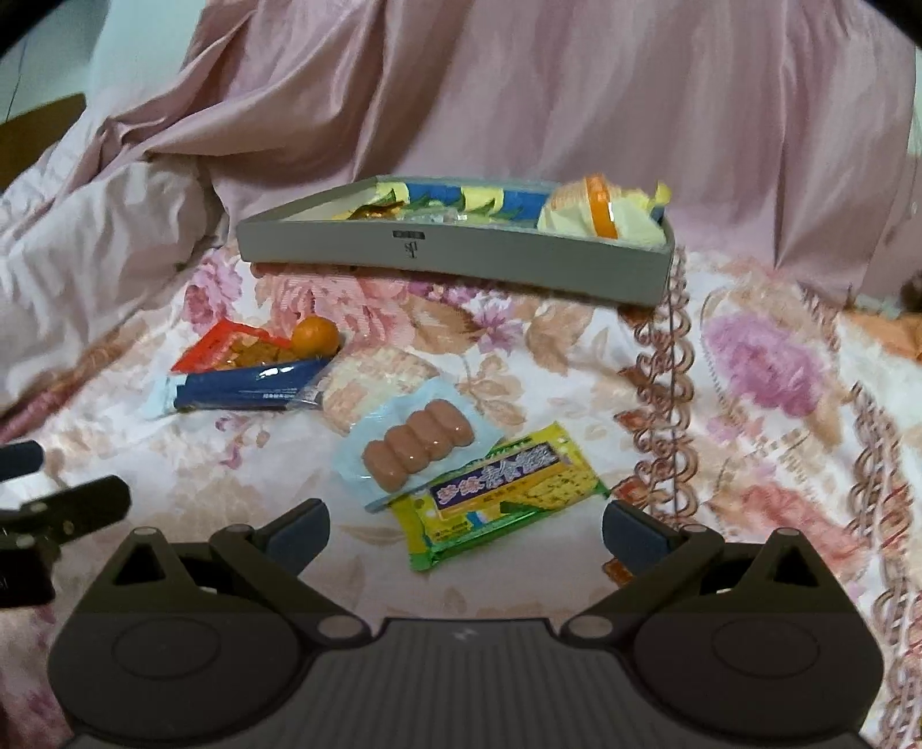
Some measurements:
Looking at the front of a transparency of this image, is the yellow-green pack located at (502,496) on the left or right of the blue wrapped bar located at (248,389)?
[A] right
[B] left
[A] right
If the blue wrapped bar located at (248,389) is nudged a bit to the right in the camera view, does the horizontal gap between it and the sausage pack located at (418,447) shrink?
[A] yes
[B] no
[A] yes
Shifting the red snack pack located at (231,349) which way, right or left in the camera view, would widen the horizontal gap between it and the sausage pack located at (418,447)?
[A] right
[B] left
[B] left
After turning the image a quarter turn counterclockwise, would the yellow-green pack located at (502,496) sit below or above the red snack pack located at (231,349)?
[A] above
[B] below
[A] above
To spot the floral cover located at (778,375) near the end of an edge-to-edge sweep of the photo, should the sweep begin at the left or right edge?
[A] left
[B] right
[A] left
